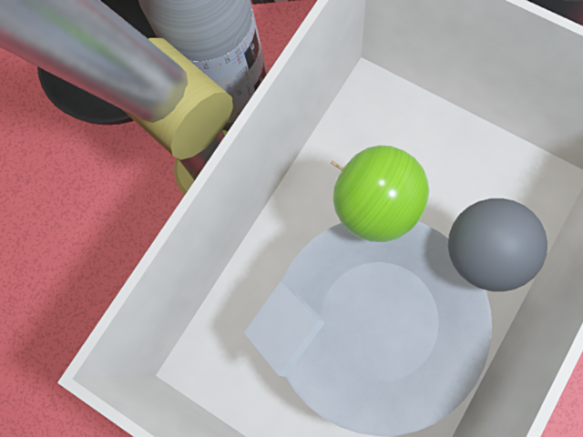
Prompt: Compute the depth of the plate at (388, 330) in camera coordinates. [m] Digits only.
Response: 0.445

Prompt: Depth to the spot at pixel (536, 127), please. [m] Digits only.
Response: 0.512

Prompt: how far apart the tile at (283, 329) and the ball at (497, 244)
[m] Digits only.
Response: 0.159

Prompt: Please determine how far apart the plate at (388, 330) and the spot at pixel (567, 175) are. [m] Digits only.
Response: 0.240

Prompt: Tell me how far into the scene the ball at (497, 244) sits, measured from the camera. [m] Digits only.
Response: 0.370

